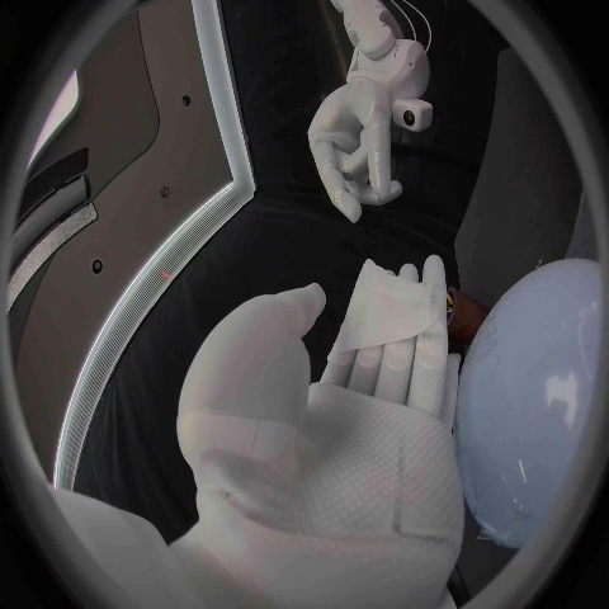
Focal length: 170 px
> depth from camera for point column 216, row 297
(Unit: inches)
39.6
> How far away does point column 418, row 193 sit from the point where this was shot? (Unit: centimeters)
84.9
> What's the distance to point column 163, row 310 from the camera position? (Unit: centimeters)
101.6
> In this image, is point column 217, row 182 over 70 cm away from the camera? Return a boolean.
true
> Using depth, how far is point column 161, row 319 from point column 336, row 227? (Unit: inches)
52.3
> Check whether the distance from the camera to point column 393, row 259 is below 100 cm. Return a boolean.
true
